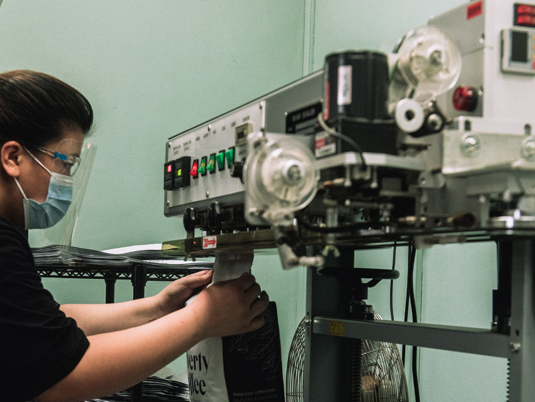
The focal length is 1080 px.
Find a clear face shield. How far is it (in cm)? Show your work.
Pixel: (77, 185)
Edge pixels: (53, 243), (80, 139)
Span in the image = √((80 - 53)² + (243 - 139)²) = 107 px
Physical span ≈ 17.1 cm
Depth = focal length × physical span / span in the image = 1080 × 17.1 / 107 = 172.6 cm
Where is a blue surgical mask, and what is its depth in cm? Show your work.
Pixel: (51, 202)
Edge pixels: (33, 228), (60, 173)
Span in the image = √((60 - 33)² + (228 - 173)²) = 61 px
Physical span ≈ 9.4 cm
Depth = focal length × physical span / span in the image = 1080 × 9.4 / 61 = 166.4 cm
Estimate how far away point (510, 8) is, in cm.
126.9
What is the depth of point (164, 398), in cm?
237.4
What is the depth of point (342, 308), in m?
1.906
